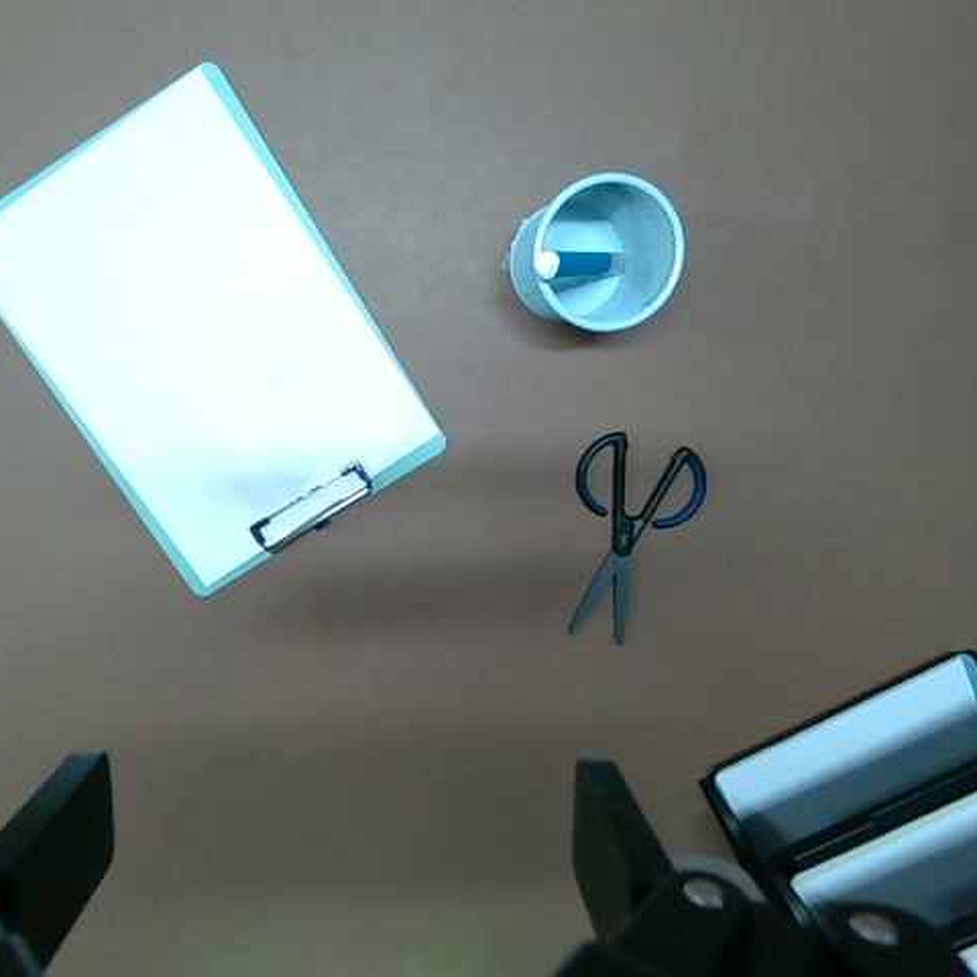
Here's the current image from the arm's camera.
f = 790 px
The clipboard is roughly 8.7 in across.
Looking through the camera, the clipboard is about 21.9 in away.
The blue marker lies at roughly 19.5 in from the camera.
